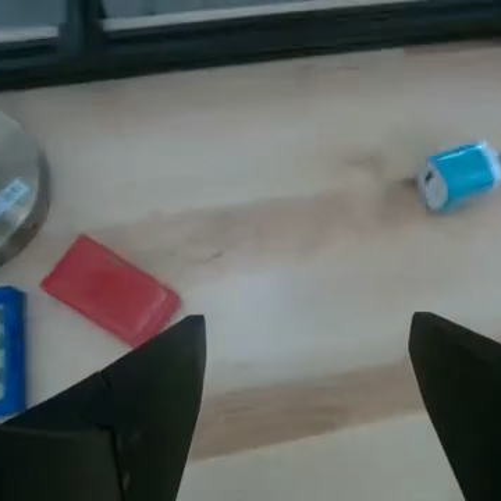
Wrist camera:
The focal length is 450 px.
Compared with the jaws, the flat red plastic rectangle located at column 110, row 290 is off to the left.
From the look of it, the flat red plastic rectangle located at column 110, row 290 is 235 millimeters from the camera.
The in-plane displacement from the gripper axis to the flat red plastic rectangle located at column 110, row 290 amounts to 95 millimeters left and 42 millimeters down.
